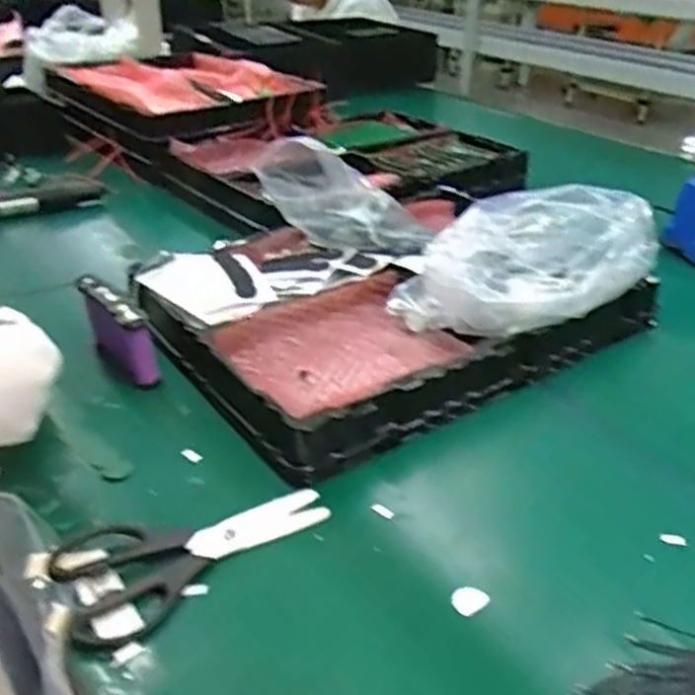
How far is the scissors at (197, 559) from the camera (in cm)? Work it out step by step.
Edges: (70, 630), (330, 511)
Real size parallel to the image plane ≈ 20.1 cm
Size in pixels = √((330 − 70)² + (630 − 511)²) = 286 px
Focal length ≈ 730 px
Distance from the camera = focal length × real size / size in pixels = 730 × 20.1 / 286 = 51.3 cm
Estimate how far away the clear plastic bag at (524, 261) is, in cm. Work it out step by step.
Edges: (387, 300), (657, 232)
Real size parallel to the image plane ≈ 27.1 cm
Size in pixels = √((657 − 387)² + (300 − 232)²) = 278 px
Distance from the camera = focal length × real size / size in pixels = 730 × 27.1 / 278 = 71.2 cm
